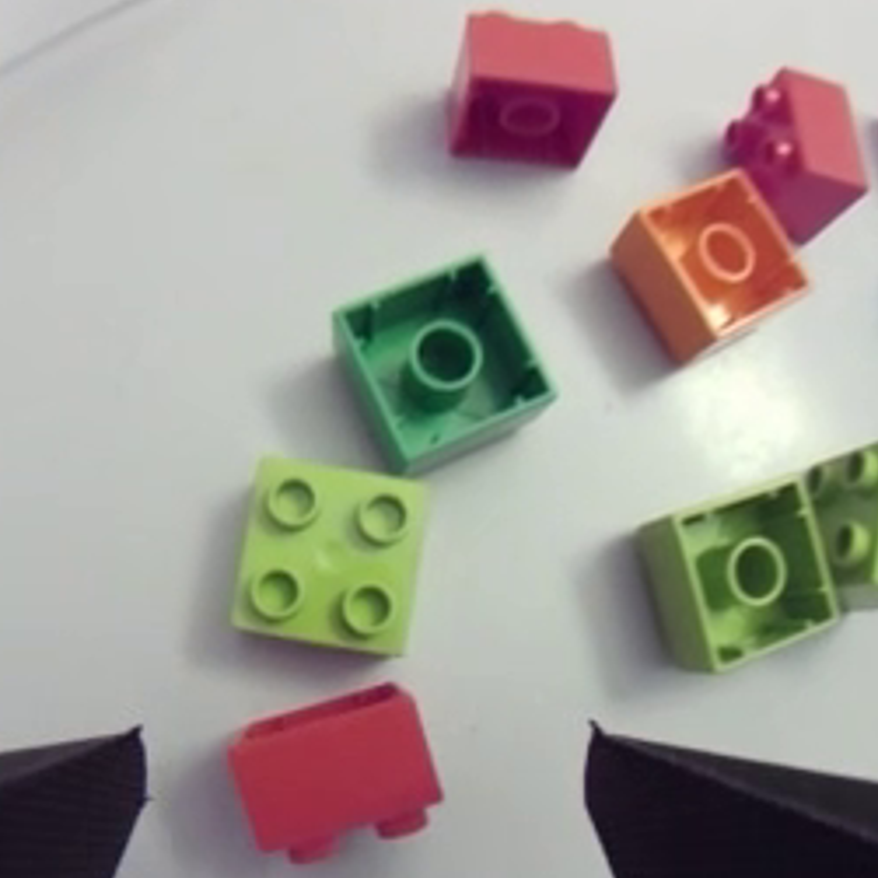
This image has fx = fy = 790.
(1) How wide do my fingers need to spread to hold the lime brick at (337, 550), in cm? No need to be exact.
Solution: 3 centimetres
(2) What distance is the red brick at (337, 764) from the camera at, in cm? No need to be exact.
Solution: 12 centimetres
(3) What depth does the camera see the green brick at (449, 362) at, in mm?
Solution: 152 millimetres
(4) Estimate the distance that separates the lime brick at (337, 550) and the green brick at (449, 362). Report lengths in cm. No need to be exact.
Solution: 4 centimetres
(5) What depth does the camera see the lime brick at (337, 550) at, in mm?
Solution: 140 millimetres
